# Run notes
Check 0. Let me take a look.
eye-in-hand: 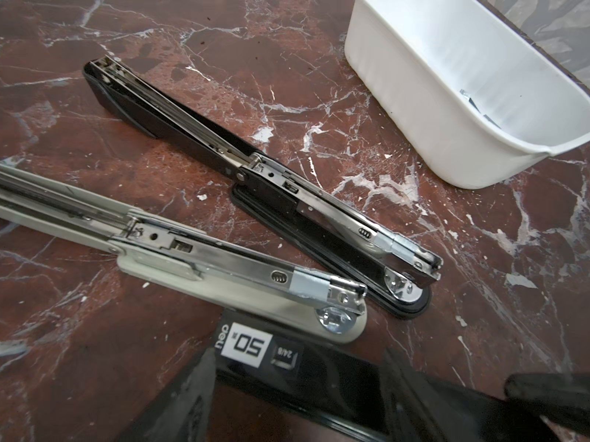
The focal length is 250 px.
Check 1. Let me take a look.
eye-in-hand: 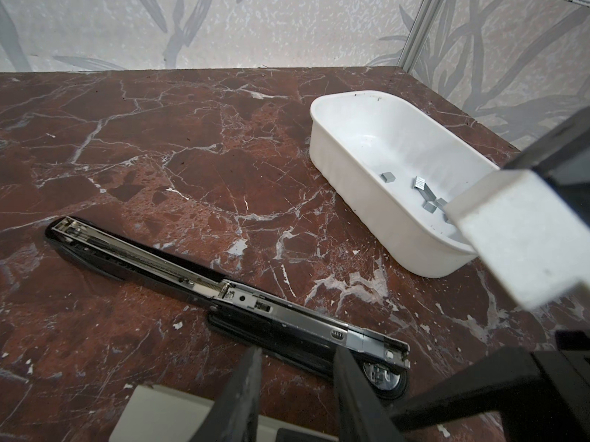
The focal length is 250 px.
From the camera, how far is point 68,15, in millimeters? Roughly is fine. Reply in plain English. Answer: Depth: 363 millimeters.
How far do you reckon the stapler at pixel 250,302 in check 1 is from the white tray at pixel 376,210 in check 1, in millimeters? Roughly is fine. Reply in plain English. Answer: My estimate is 147 millimeters.
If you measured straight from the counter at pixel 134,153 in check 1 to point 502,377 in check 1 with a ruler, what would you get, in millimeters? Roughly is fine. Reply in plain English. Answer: Approximately 357 millimeters.
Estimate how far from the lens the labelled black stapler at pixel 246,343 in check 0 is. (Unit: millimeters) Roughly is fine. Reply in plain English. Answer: Around 111 millimeters.
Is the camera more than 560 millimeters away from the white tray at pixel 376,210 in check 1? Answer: No.
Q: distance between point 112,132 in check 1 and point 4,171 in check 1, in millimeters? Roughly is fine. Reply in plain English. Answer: ~103 millimeters
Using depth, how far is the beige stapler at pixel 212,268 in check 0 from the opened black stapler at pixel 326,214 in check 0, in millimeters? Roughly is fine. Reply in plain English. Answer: Close to 75 millimeters.
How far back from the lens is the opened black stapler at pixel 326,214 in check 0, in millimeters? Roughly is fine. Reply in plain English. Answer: Roughly 160 millimeters.
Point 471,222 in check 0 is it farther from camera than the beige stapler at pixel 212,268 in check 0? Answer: Yes.
